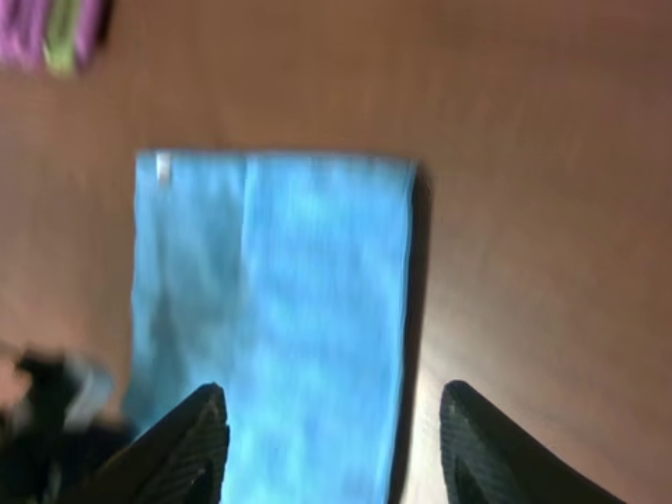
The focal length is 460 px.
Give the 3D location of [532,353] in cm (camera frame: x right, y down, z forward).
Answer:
(10.2, 5.2, 23.6)

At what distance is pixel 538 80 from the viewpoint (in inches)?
8.96

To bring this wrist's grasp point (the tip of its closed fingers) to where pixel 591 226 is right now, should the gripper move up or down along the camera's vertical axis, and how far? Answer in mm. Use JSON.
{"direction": "up", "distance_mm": 47}

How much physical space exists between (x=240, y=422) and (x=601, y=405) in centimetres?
26.1

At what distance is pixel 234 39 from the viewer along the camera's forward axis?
351 mm

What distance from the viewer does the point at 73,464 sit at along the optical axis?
0.350 meters

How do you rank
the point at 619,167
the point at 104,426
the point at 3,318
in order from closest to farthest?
1. the point at 619,167
2. the point at 104,426
3. the point at 3,318

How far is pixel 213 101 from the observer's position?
1.210ft

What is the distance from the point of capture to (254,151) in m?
0.345

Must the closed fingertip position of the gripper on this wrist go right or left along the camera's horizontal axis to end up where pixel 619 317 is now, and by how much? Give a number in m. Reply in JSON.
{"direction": "right", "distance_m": 0.134}

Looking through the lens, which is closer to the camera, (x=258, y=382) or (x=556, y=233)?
(x=556, y=233)

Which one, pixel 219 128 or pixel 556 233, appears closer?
pixel 556 233

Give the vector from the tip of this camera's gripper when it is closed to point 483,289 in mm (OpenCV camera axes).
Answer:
(82, -14, 154)

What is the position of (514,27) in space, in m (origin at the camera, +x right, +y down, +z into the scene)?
(0.092, -0.116, 0.233)

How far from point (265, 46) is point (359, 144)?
11.5 centimetres

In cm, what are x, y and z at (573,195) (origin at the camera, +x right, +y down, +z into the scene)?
(11.5, -2.8, 22.2)

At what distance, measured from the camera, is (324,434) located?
31.7 cm

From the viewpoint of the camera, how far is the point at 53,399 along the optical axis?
356mm

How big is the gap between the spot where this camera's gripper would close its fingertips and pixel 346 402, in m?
0.220

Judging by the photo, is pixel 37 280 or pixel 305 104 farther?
pixel 37 280

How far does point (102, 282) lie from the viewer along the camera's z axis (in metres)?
0.484

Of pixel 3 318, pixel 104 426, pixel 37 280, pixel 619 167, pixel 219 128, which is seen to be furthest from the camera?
pixel 3 318

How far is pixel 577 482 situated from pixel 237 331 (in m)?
0.327

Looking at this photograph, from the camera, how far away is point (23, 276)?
613 millimetres

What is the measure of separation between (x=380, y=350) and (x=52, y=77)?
0.519 meters

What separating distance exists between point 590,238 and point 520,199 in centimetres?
3.8

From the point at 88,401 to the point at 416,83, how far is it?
0.343m
